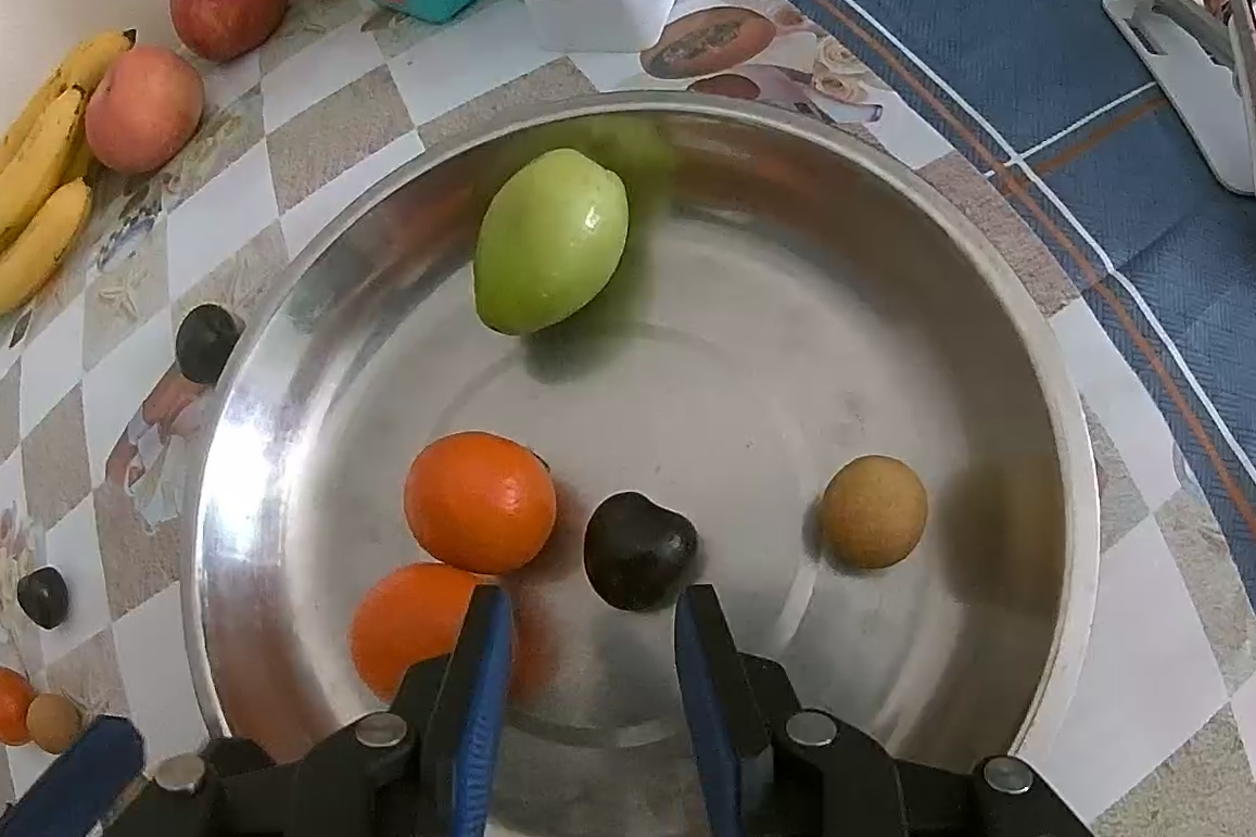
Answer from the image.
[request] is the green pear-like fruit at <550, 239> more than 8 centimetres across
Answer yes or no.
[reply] No.
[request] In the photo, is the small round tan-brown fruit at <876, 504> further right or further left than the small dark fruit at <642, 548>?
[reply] Right.
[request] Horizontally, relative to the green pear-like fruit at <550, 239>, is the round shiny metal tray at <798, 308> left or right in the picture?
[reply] Right.
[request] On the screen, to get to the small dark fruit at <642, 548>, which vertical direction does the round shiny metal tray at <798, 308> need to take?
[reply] Down.
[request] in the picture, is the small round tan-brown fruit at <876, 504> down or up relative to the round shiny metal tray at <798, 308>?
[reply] Down.
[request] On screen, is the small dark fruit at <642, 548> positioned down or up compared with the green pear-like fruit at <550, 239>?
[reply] Down.
